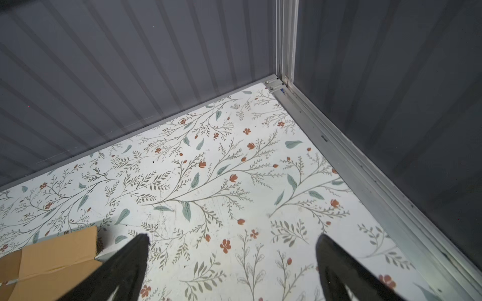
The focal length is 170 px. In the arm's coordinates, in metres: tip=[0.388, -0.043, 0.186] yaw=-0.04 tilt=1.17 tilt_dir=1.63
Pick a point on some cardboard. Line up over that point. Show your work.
Cardboard: at (52, 265)
Spot straight below the gripper: (258, 273)
Gap right in the image ≈ -0.359 m
Gap up in the image ≈ 0.019 m
Image right, in the arm's axes = (cos(yaw), sin(yaw)) = (cos(-0.04), sin(-0.04)) = (0.999, -0.040)
Image up, in the arm's axes = (-sin(yaw), cos(yaw)) = (0.040, 0.999)
Move = gap right × image right + gap up × image up = -0.359 × (0.999, -0.040) + 0.019 × (0.040, 0.999) = (-0.358, 0.033) m
New position = tip + move = (0.388, -0.043) + (-0.358, 0.033) = (0.030, -0.010) m
Distance to move = √((-0.358)² + 0.033²) = 0.360 m
Lined up to begin with (within 0.02 m)? 0.360 ≥ 0.02, so no
